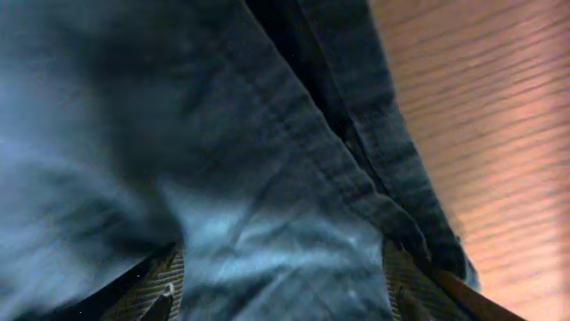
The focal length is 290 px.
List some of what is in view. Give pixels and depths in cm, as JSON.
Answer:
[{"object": "cloth", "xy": [177, 134], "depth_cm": 9.6}]

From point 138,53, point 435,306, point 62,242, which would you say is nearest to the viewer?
point 435,306

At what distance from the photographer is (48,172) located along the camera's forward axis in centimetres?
9.6

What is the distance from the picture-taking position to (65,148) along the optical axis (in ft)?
0.308

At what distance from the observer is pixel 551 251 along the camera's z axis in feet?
0.387

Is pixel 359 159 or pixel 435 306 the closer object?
pixel 435 306

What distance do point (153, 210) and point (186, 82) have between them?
48 mm

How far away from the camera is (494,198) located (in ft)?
0.354

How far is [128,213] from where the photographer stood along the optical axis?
104 mm

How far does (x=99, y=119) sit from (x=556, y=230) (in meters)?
0.173

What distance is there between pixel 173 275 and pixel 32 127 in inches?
2.57

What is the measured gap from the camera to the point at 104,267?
11.1cm

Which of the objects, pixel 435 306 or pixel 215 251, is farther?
pixel 215 251

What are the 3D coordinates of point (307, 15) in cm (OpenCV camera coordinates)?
(0.6, -4.2, 8.3)

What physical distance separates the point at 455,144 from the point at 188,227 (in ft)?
0.325

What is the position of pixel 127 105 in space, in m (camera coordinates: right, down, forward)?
(-0.051, -0.018, 0.092)

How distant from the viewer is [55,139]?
0.304 ft

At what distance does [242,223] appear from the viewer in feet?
0.346
